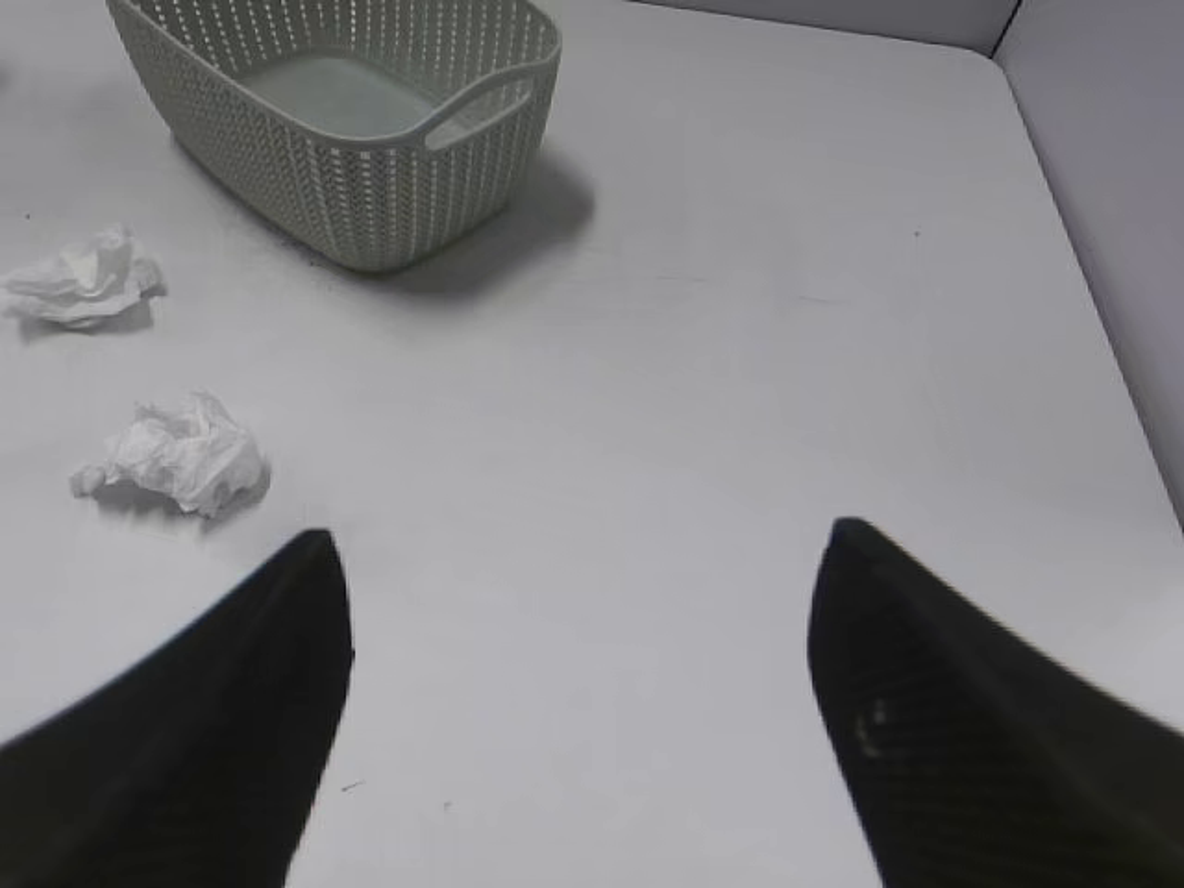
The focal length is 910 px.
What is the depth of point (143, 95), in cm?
51.4
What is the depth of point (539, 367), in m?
0.419
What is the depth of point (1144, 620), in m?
0.368
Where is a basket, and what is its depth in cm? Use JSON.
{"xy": [352, 160], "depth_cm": 37.2}
